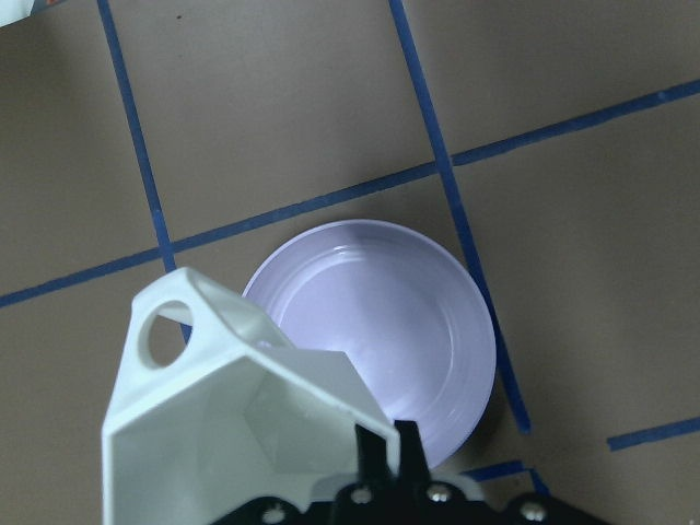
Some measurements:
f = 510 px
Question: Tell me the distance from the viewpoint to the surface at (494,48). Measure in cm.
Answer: The depth is 39.3 cm.

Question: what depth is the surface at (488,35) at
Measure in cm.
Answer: Depth: 39.4 cm.

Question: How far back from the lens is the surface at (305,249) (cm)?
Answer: 39.5 cm.

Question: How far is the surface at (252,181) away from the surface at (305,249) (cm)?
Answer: The distance is about 7.7 cm.

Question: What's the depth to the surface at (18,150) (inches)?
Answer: It's about 17.5 in away.

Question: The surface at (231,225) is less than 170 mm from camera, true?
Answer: Nope.

